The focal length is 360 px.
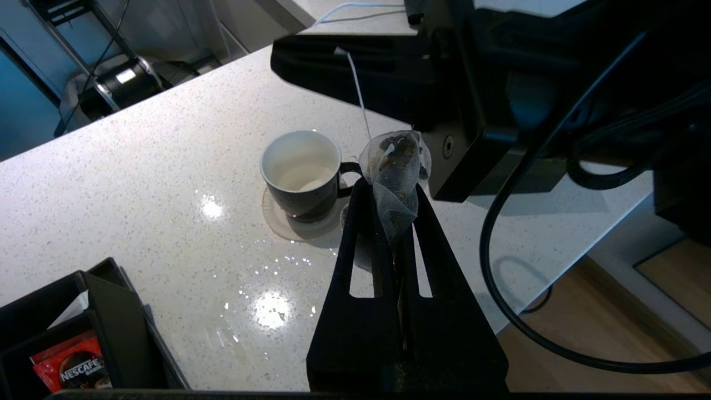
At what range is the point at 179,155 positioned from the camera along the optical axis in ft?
1.724

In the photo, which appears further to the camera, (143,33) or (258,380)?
(143,33)

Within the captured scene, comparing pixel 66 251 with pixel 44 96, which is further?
pixel 44 96

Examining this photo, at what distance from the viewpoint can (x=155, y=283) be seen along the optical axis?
0.427 m

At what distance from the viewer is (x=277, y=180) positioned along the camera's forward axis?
0.415 metres

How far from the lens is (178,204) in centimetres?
48.4

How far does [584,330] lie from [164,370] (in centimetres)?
123.3

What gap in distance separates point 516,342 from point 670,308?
17.48 inches

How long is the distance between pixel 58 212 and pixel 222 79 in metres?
0.311

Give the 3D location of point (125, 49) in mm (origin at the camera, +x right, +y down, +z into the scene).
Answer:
(-803, -537, 1214)

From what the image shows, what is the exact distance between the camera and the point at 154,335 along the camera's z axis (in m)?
0.381

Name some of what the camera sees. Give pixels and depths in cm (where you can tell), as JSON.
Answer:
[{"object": "tea bag", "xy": [396, 166]}, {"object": "bench", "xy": [139, 183], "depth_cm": 50.0}, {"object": "cup", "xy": [303, 175], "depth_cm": 42.4}, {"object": "packet", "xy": [70, 369], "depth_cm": 32.1}]

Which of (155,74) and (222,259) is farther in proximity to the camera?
(155,74)

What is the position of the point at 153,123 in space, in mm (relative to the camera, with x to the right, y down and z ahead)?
(-325, -130, 558)

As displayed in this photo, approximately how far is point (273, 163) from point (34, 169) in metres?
0.380

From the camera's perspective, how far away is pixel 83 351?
32.2 cm

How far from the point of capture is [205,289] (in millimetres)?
425

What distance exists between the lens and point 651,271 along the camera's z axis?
1069 mm
